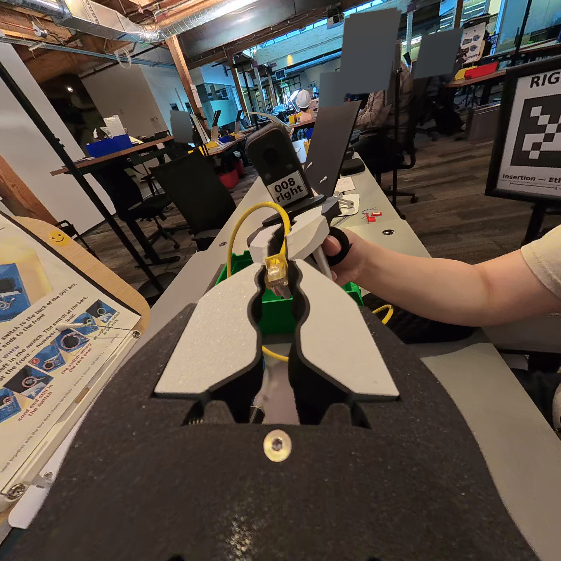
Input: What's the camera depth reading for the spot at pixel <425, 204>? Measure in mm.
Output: 2265
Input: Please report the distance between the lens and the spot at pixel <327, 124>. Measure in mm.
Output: 867
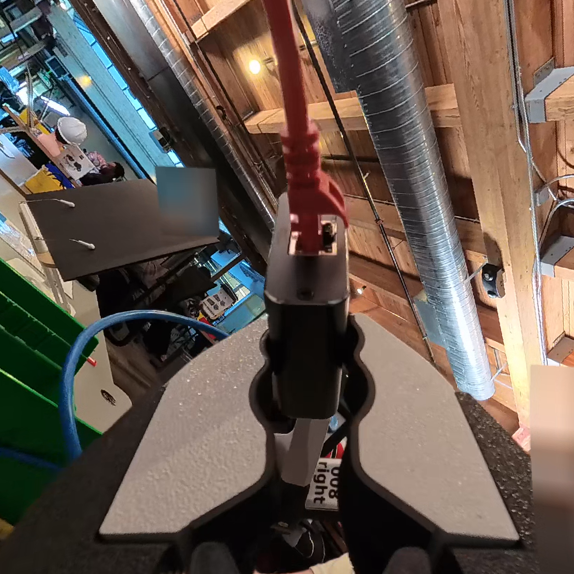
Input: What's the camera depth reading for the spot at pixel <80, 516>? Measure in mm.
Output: 62
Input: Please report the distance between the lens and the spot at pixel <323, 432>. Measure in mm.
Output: 165
